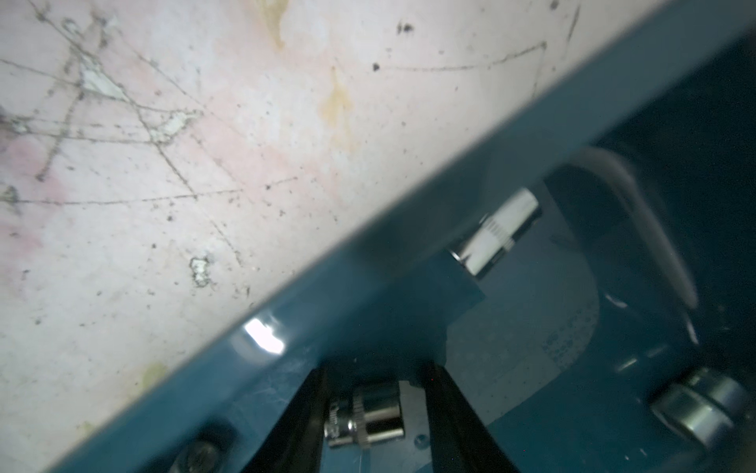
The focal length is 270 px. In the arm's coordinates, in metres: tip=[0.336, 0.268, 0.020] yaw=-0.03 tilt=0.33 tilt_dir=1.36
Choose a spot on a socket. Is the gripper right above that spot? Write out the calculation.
Socket: pixel (365, 418)
Going straight down, the gripper lands at: (375, 383)
Offset right in the image ≈ -0.004 m
Offset up in the image ≈ -0.007 m
Image right, in the arm's axes = (cos(yaw), sin(yaw)) = (cos(-0.03), sin(-0.03)) = (1.000, -0.030)
Image up, in the arm's axes = (-sin(yaw), cos(yaw)) = (0.030, 1.000)
Move = offset right * image right + offset up * image up = -0.004 * (1.000, -0.030) + (-0.007) * (0.030, 1.000) = (-0.004, -0.007) m
New position = tip + move = (0.336, 0.268) + (-0.004, -0.007) = (0.332, 0.261) m
Length of the move = sqrt((-0.004)^2 + (-0.007)^2) = 0.008 m
Lined up (within 0.02 m)? 0.008 < 0.02, so yes
